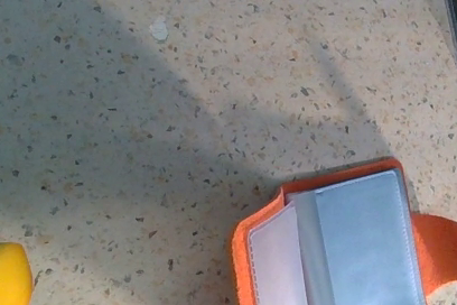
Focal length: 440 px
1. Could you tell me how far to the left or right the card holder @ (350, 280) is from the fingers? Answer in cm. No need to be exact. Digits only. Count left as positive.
-5
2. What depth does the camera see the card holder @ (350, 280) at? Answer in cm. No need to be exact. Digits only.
19
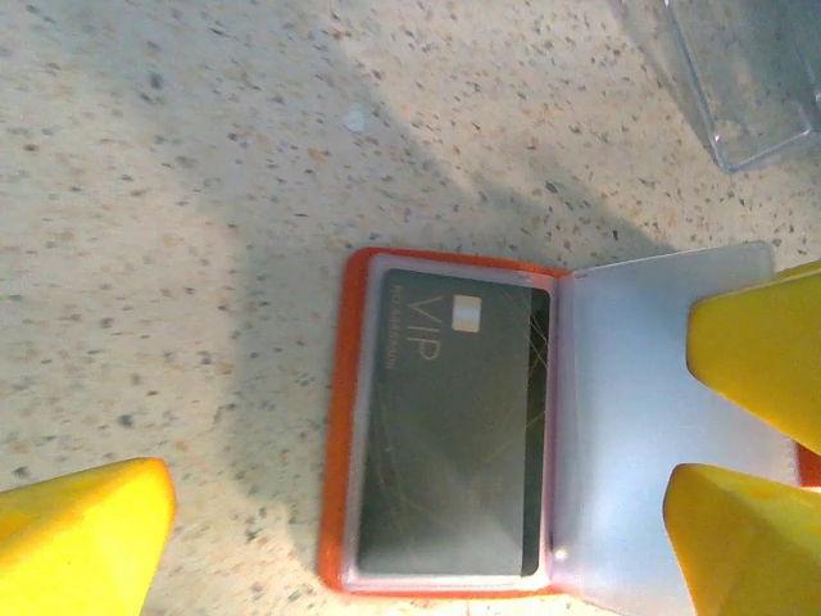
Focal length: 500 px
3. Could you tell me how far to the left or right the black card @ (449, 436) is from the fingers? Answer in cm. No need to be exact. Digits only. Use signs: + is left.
-1
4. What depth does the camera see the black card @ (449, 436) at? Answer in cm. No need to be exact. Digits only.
15
